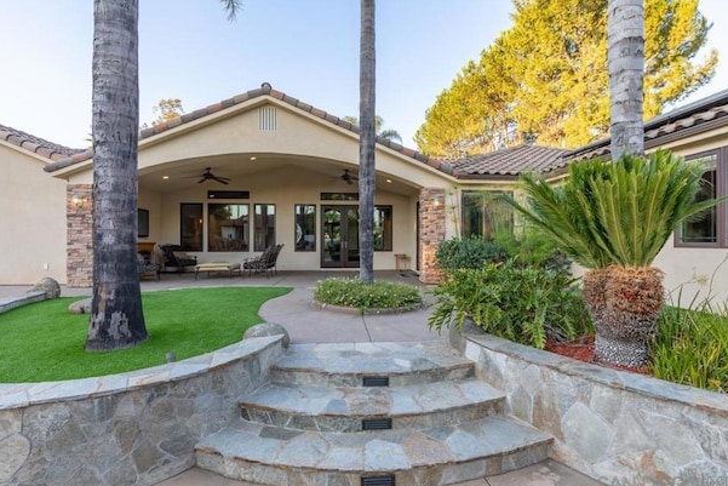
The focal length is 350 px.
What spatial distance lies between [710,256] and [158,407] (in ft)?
26.6

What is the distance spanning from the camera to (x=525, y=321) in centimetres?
398

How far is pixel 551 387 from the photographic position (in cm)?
311

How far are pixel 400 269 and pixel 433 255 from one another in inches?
156

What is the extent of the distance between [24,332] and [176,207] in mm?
10226

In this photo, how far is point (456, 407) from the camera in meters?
3.29

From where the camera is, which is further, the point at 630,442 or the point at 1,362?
the point at 1,362

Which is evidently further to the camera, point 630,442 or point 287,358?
point 287,358

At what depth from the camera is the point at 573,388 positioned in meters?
2.97

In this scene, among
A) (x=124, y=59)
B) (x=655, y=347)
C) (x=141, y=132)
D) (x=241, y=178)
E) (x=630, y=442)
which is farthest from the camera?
(x=241, y=178)

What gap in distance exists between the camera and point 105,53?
152 inches

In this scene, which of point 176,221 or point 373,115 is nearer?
point 373,115

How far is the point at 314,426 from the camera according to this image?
10.4ft

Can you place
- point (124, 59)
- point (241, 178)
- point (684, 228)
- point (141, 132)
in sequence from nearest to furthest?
point (124, 59)
point (684, 228)
point (141, 132)
point (241, 178)

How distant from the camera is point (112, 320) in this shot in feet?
13.0

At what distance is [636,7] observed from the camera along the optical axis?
3766 millimetres

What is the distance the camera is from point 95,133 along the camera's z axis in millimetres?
3877

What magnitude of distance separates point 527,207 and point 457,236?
20.2 feet

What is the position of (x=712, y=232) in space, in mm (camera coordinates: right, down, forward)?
(5827, -182, 5899)

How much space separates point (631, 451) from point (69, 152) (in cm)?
1622

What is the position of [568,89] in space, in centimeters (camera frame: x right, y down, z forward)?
(938, -706, 1614)

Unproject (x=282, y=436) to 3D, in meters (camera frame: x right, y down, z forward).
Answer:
(-0.71, 1.69, 3.10)

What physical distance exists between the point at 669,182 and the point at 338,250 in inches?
476
